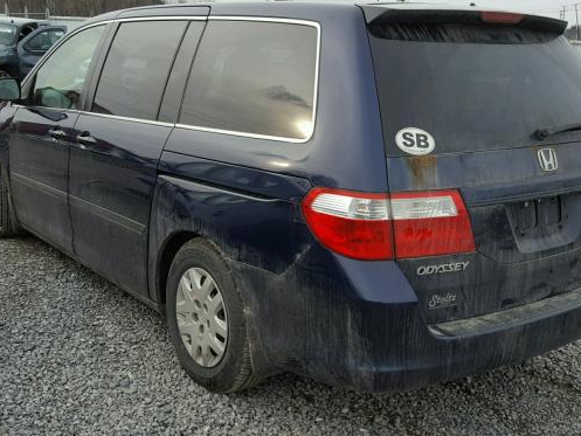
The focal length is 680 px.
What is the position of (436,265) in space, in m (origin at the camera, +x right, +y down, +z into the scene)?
(0.52, 0.17, 2.42)

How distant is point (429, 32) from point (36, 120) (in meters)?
2.86

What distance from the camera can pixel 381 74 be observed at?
2501 mm

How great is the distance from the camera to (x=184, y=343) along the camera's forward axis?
3.26 m

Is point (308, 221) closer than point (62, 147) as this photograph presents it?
Yes

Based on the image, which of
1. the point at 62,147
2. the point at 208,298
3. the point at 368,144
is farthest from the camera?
the point at 62,147

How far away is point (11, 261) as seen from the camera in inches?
194

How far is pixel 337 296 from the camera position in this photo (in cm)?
242

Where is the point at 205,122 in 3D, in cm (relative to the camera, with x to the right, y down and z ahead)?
(-39, -43, 309)

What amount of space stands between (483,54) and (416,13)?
0.34 metres

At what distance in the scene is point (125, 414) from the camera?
2.98 m

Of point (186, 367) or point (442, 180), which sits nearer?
point (442, 180)

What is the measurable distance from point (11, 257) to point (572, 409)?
152 inches

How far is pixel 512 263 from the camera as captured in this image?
2.60m

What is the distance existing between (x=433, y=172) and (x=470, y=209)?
199 mm

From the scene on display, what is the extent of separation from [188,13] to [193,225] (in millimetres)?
1196

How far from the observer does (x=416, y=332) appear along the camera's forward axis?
241 cm

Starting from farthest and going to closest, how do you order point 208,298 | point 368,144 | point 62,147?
point 62,147 > point 208,298 > point 368,144

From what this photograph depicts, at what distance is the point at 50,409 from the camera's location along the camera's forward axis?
118 inches

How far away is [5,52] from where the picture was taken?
15872 mm

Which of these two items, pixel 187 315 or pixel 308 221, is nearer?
pixel 308 221

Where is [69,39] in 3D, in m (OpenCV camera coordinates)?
(-1.48, -1.20, 4.59)

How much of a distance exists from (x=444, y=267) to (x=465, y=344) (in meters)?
0.30
